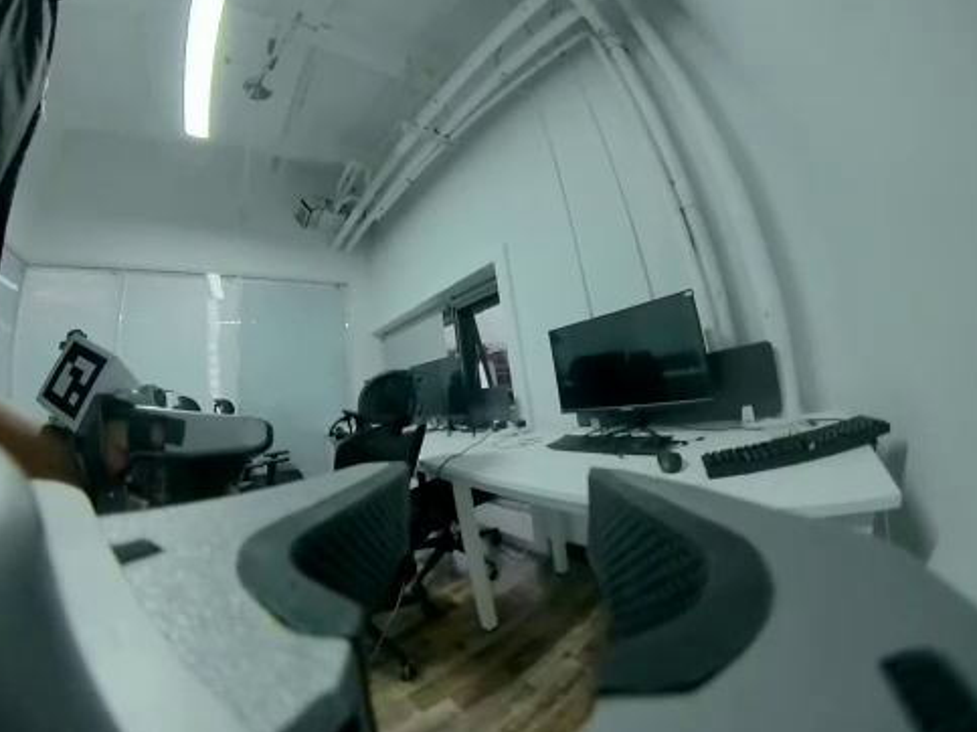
| the dark monitor at column 642, row 356 breadth | 13.7 in. |
| measured depth of the keyboard at column 749, row 453 | 22.0 in. |
